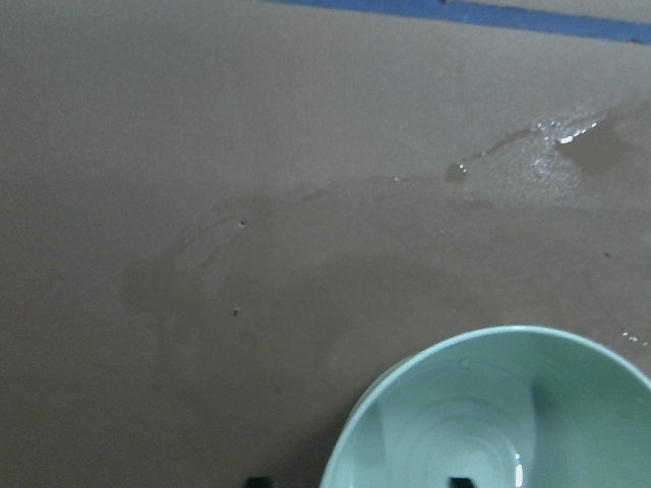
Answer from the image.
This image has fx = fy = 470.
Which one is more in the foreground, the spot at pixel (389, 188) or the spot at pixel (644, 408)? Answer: The spot at pixel (644, 408)
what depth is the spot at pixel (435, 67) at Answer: 7.6 inches
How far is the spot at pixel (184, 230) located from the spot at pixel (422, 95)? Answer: 4.3 inches
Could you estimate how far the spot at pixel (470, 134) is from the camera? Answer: 7.6 inches
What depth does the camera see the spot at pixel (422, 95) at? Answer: 7.5 inches
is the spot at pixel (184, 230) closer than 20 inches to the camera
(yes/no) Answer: Yes
